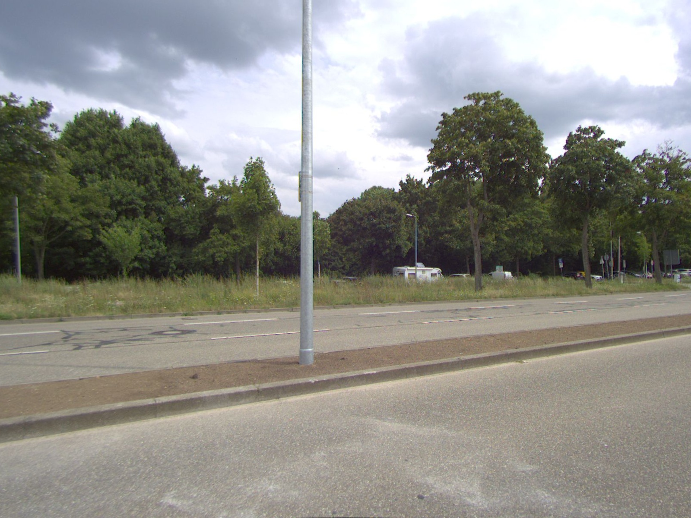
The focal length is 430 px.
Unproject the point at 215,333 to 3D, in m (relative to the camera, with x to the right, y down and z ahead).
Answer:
(-3.03, 1.66, 9.92)

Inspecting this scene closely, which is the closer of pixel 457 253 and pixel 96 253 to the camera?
pixel 96 253

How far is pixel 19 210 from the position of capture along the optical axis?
2788 centimetres

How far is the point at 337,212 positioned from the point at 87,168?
2301 cm

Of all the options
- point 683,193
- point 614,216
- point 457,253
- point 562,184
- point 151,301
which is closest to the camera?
point 151,301

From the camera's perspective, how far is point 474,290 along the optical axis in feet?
79.0

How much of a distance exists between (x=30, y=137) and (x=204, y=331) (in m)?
9.66

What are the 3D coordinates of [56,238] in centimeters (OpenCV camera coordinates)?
(-2245, -151, 3314)

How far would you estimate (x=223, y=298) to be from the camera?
1827 centimetres

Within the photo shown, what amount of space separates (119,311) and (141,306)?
829mm

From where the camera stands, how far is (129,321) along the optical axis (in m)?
12.7

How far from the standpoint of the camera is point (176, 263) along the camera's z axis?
145 ft

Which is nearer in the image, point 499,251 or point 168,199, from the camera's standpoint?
point 168,199

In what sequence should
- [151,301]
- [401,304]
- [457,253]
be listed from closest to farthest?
1. [151,301]
2. [401,304]
3. [457,253]

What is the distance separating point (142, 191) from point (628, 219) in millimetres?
43983

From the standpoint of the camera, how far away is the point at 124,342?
28.8 feet

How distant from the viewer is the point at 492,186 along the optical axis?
2803cm

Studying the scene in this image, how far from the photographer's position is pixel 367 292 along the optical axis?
20.3 m

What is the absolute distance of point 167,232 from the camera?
38.6 meters

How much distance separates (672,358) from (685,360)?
0.70ft

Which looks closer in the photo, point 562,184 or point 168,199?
point 562,184

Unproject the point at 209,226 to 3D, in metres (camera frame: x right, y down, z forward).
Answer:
(-13.30, -3.01, 41.79)

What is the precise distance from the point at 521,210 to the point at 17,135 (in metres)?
53.9
